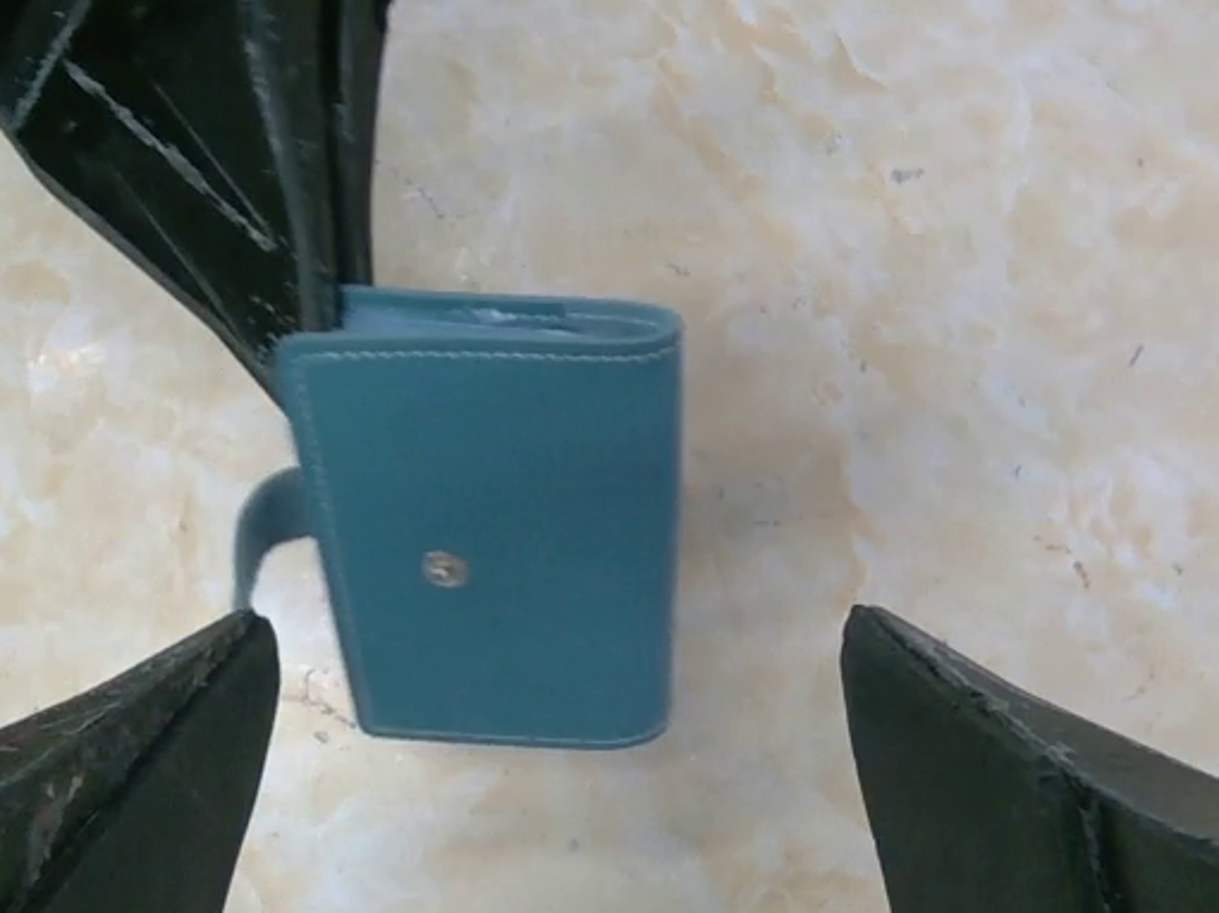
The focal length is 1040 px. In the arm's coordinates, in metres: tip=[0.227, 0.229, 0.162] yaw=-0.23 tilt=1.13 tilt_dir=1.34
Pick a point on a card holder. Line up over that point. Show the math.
Card holder: pixel (484, 409)
Spot straight below the gripper: (562, 674)
Gap right in the picture ≈ -0.014 m
Gap up in the picture ≈ 0.044 m
Picture right, in the arm's axes = (cos(yaw), sin(yaw)) = (cos(-0.23), sin(-0.23)) = (0.974, -0.228)
Picture up, in the arm's axes = (-sin(yaw), cos(yaw)) = (0.228, 0.974)
Move = gap right × picture right + gap up × picture up = -0.014 × (0.974, -0.228) + 0.044 × (0.228, 0.974) = (-0.004, 0.046) m
Target = tip + move = (0.227, 0.229) + (-0.004, 0.046) = (0.223, 0.275) m
Distance to move = √((-0.004)² + 0.046²) = 0.046 m
Already lined up (within 0.02 m)? 0.046 ≥ 0.02, so no
